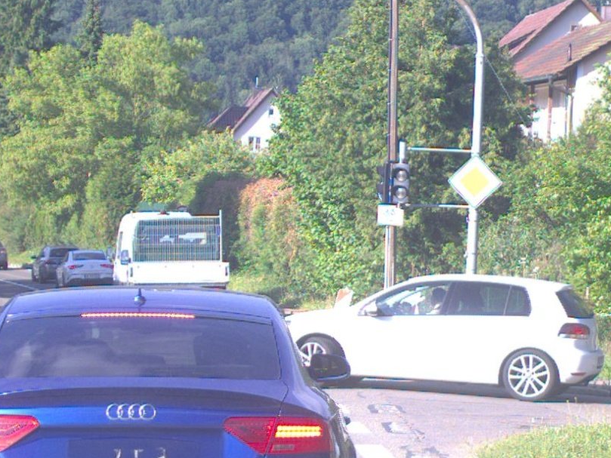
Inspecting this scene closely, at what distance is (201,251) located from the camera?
56.1 meters

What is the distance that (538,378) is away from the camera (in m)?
30.5

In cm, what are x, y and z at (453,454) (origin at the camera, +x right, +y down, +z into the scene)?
(119, 180, 2077)

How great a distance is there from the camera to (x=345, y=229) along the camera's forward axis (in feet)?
221

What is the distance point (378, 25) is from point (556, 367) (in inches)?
1296

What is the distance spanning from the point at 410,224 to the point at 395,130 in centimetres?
263

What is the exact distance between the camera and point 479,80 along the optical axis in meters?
63.3

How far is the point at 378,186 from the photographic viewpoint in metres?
61.1

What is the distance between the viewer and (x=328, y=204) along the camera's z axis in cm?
6910

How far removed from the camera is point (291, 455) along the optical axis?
9.88 m

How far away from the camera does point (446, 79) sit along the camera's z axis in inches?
2398

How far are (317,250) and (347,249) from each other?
29.9ft

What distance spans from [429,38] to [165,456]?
2061 inches

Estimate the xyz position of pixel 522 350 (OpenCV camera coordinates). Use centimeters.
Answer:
(257, 143, 3063)

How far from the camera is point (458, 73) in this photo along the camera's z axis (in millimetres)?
61329

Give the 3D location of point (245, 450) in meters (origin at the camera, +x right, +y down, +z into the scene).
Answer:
(-0.23, 0.84, 9.83)
